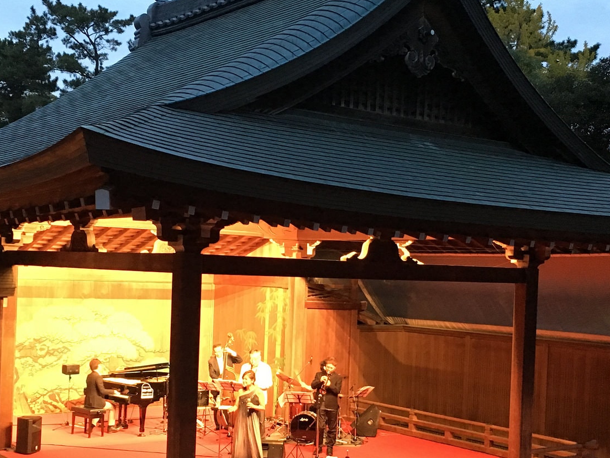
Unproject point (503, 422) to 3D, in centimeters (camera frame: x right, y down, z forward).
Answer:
(298, 291, 1246)

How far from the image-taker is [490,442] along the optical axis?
1147 cm

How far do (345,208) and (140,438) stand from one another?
21.1 ft

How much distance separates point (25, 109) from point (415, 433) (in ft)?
71.0

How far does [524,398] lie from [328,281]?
5.70m

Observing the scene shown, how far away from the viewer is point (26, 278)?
13775 millimetres

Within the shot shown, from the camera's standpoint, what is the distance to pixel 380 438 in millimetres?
12882

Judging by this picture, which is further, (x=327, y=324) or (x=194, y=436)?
(x=327, y=324)

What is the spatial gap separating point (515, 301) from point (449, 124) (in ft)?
7.87

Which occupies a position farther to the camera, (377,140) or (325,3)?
(325,3)

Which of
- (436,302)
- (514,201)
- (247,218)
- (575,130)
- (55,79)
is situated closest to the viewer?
(247,218)

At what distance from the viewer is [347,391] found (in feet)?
47.5

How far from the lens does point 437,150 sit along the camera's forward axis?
9.75 meters

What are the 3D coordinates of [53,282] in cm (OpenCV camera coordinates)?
(-422, 91, 1402)

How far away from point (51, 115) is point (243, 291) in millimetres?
4553

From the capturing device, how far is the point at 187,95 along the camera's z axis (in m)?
8.43

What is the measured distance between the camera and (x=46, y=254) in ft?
33.0

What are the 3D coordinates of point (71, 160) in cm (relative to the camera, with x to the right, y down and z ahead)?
(-172, -50, 624)

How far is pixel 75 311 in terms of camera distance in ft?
46.8

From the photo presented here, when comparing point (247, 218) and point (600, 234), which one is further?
point (600, 234)

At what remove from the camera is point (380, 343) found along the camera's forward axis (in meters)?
14.5

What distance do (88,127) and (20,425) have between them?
19.2ft

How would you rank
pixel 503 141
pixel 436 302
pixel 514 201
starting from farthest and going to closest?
1. pixel 436 302
2. pixel 503 141
3. pixel 514 201
